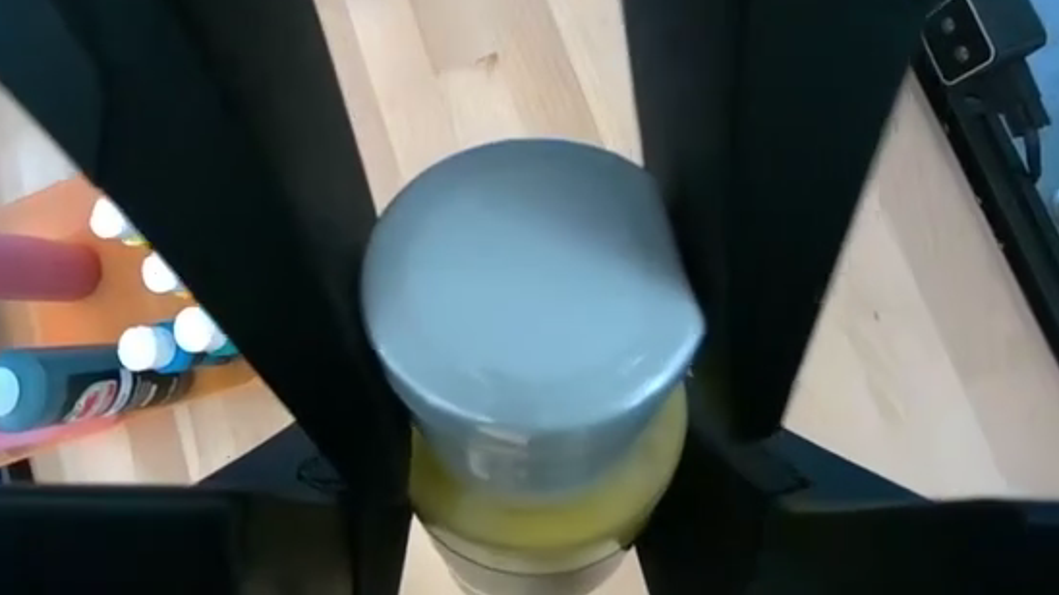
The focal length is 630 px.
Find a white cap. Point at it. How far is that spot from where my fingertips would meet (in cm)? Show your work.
Where the fingertips would meet: pixel (510, 365), depth ~ 11.0 cm
White cap: pixel (528, 315), depth ~ 4.9 cm
Forward = object depth - fingertip depth = 4.9 - 11.0 = -6.1 cm
Right of the fingertips ~ -0.4 cm
Down from the fingertips ~ -1.4 cm
Straight-line distance = sqrt(forward**2 + right**2 + down**2) = sqrt((-6.1)**2 + (-0.4)**2 + (-1.4)**2) = 6.3 cm
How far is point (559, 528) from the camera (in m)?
0.063
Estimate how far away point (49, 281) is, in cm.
47.4
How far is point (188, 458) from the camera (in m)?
0.482
